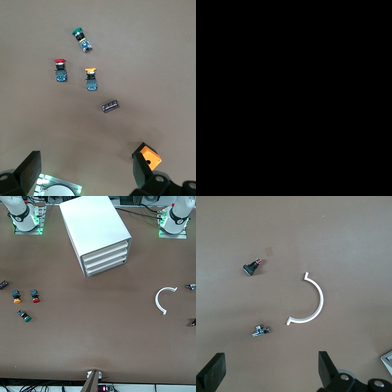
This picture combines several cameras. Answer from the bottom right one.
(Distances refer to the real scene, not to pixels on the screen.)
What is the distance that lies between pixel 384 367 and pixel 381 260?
38.4 centimetres

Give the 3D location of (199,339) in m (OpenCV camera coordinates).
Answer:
(-0.358, 0.174, 0.569)

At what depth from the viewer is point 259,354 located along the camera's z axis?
0.58 meters

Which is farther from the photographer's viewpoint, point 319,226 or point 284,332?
point 284,332

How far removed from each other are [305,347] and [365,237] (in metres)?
0.43

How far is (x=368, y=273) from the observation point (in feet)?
1.82

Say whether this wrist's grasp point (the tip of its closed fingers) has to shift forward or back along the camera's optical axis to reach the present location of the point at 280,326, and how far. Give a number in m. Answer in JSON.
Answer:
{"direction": "forward", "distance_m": 0.407}

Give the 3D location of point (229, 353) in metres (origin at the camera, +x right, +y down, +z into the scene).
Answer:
(-0.243, 0.223, 0.577)

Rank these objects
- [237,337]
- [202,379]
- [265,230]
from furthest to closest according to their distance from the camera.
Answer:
[237,337] > [265,230] > [202,379]

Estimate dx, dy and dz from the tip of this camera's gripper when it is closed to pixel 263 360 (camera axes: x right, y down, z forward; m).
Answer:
(-0.092, 0.187, 0.420)

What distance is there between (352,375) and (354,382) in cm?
57.7

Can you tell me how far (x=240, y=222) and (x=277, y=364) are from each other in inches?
20.74

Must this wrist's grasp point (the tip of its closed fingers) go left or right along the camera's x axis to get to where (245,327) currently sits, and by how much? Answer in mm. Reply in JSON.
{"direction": "left", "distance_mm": 157}

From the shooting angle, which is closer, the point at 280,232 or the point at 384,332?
the point at 280,232

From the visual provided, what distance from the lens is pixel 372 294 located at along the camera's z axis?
0.56 meters

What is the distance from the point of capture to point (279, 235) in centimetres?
53.5

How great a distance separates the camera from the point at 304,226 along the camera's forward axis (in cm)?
53.3

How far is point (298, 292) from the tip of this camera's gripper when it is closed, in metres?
0.40

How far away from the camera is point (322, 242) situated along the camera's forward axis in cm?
54.1

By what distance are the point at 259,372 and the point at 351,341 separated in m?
0.36

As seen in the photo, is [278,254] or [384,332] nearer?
[278,254]

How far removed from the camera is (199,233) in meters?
0.53

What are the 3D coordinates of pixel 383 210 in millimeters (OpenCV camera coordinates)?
(289, -271, 535)

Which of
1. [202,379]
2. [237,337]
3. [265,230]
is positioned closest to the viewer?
[202,379]

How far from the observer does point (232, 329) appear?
0.57 meters

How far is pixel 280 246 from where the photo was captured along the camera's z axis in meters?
0.54

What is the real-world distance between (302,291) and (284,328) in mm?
150
